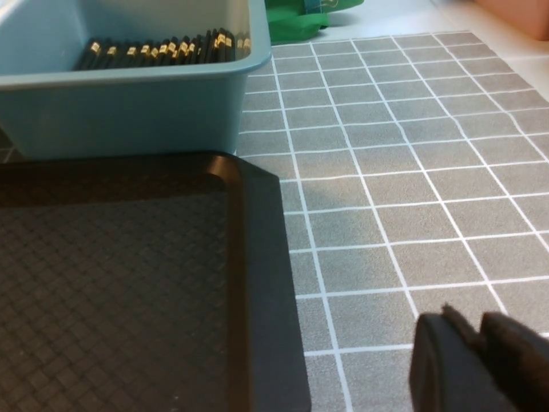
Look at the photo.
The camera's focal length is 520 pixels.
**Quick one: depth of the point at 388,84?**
51.2 cm.

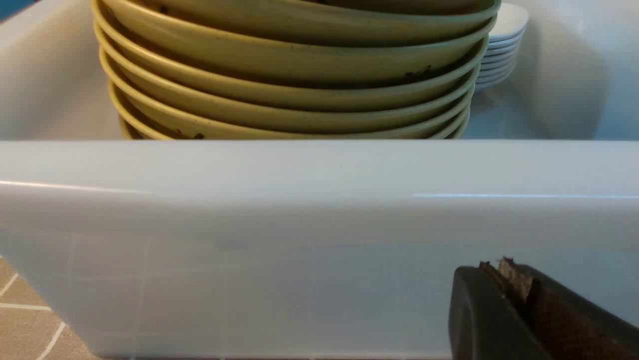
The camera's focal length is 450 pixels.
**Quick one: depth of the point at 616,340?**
8.2 cm.

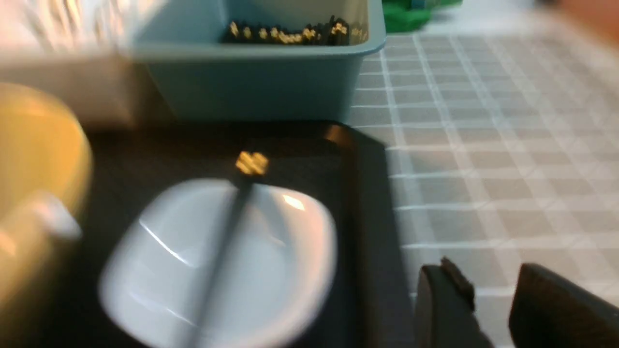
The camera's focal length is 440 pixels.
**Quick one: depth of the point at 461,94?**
46.4 cm.

